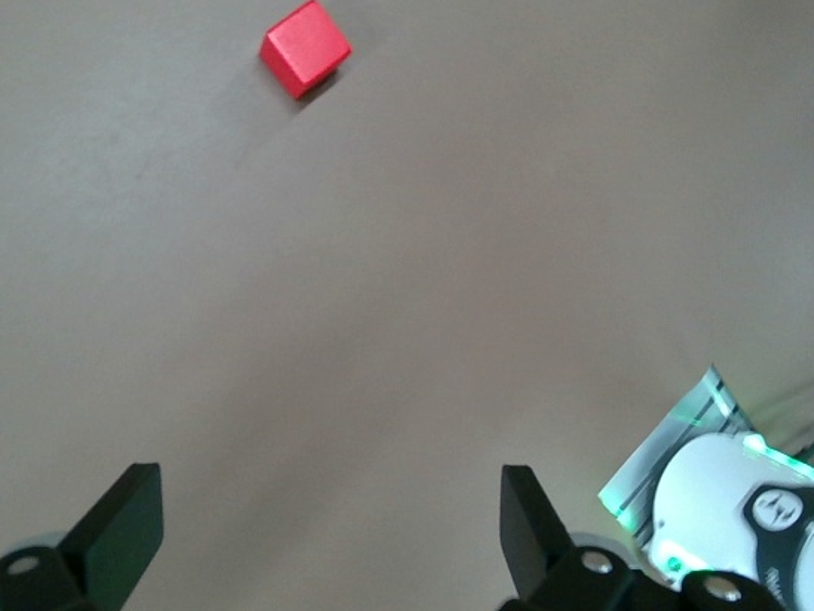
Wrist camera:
Does a 12 centimetres opening suffice to grasp the red block across its width?
Yes.
Could you estimate how far the red block is from the camera? (in centimetres) A rough figure will do. Don't use digits.
Forty-three centimetres.
